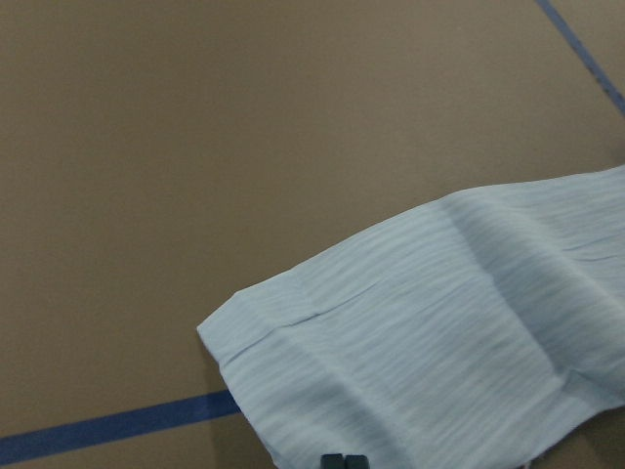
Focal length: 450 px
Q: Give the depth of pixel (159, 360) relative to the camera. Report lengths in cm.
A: Around 19.0 cm
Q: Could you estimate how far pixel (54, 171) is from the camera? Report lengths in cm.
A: Around 23.3 cm
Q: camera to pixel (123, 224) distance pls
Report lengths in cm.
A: Around 22.1 cm
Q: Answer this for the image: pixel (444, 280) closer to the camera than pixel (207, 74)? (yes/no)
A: Yes
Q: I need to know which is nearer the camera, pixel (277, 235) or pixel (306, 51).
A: Pixel (277, 235)
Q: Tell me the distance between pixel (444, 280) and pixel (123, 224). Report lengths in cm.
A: Around 15.9 cm
